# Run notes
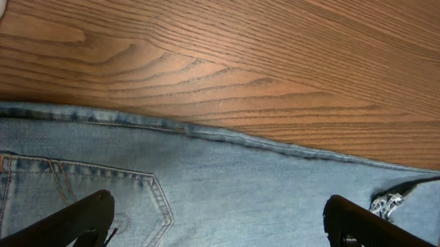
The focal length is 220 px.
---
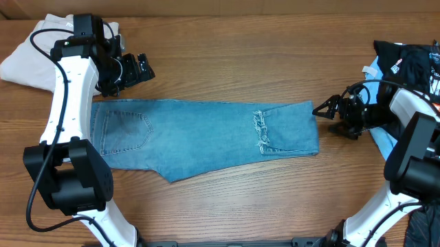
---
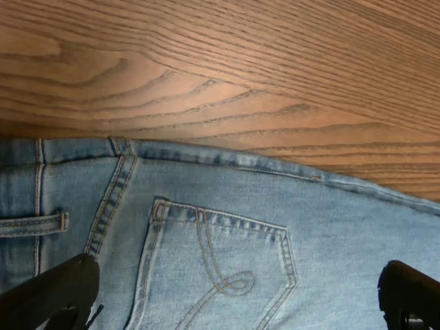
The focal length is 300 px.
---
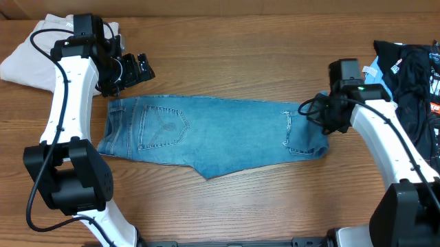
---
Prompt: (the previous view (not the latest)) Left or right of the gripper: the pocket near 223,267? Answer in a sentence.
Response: To line up with the pocket near 223,267, the gripper must shift left.

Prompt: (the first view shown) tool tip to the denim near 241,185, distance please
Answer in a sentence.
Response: The denim near 241,185 lies roughly 18.0 cm from the fingertips.

